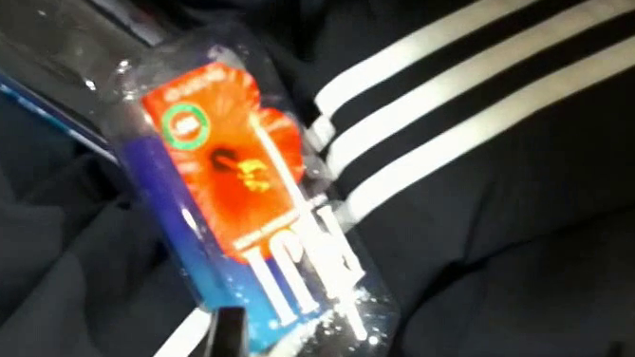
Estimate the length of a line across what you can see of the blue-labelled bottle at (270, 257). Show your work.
Actual size ≈ 6.1 cm
Endpoints: (198, 297), (343, 219)
Size in pixels = sqrt((343 - 198)^2 + (297 - 219)^2) = 165 px
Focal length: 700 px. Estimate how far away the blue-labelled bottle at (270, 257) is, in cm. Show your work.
Distance from the camera = focal length * actual size / size in pixels = 700 * 6.1 / 165 = 25.9 cm
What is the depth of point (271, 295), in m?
0.249
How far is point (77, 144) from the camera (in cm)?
30.3
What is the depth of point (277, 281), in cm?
24.8
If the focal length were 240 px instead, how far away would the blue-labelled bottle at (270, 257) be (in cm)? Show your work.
Distance from the camera = focal length * actual size / size in pixels = 240 * 6.1 / 165 = 8.9 cm
